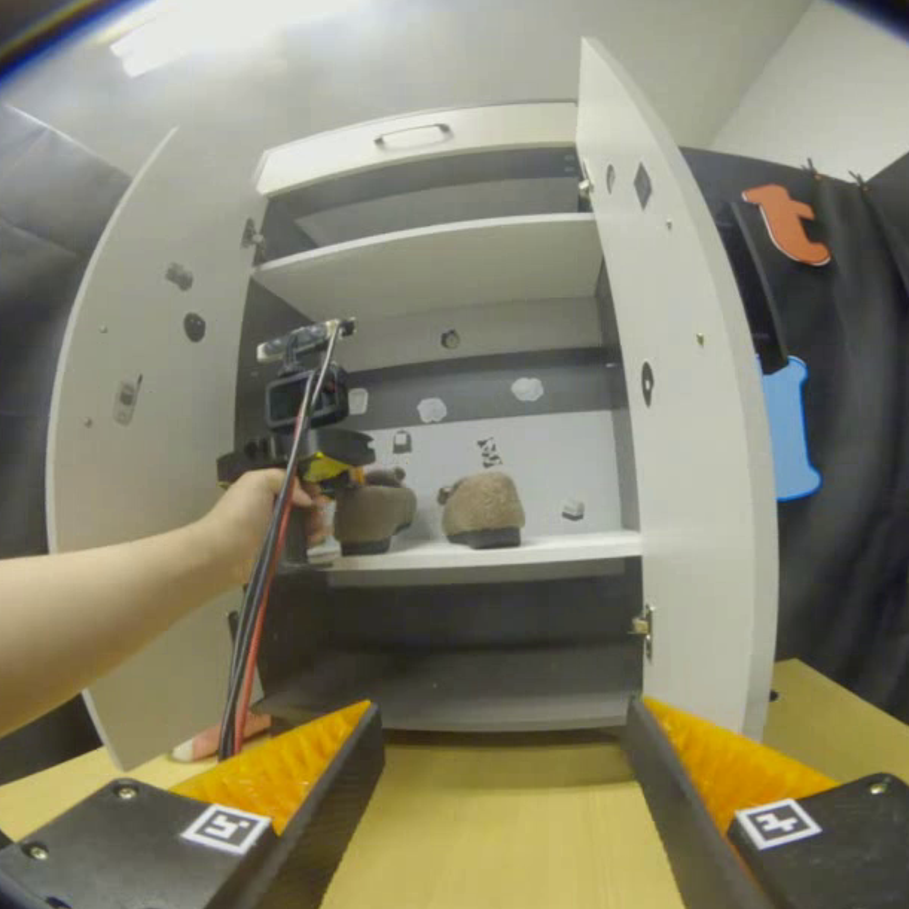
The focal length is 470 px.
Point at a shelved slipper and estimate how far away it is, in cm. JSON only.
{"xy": [484, 516], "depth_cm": 48.9}
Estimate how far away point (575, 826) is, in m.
0.369
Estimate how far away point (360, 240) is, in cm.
51.7
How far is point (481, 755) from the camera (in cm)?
52.5
